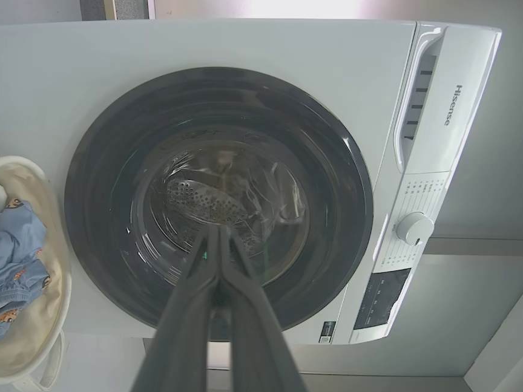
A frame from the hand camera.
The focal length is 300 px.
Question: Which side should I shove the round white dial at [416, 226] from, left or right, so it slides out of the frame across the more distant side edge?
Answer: right

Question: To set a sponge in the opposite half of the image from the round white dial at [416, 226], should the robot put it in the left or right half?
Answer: left

